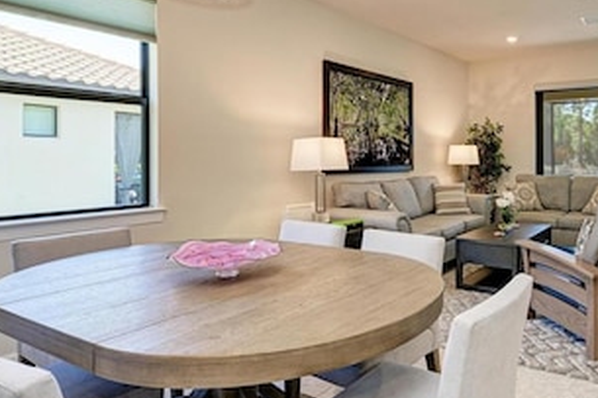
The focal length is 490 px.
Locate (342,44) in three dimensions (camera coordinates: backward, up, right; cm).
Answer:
(-498, 162, 49)

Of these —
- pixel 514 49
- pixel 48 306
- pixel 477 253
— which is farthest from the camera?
pixel 514 49

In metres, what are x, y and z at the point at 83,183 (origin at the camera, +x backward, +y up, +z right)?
(-3.49, 0.13, -1.25)

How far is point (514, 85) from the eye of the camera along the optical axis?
255 inches

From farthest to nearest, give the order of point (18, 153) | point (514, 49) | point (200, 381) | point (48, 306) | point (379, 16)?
point (514, 49) > point (379, 16) > point (18, 153) > point (48, 306) > point (200, 381)

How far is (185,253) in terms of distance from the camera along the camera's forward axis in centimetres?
202

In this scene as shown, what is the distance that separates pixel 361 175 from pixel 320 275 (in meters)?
3.65

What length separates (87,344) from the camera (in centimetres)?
135

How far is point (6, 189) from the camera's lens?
10.6ft

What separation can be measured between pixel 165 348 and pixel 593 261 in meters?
2.41

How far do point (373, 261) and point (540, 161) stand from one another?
5.47 meters

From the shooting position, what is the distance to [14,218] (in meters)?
3.21

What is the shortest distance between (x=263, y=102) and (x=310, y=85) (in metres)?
0.62

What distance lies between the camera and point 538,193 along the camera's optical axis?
5.66m

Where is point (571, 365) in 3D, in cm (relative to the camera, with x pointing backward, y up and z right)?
(-255, -95, 155)

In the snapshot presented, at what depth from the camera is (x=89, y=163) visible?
3.52 metres

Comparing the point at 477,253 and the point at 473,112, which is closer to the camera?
the point at 477,253

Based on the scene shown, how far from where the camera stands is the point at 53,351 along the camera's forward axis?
57.7 inches

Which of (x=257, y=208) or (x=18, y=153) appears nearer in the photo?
(x=18, y=153)

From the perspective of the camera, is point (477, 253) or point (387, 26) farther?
point (387, 26)

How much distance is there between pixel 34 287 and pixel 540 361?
2428 mm

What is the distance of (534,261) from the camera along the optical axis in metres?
3.17

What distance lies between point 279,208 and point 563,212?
339 cm
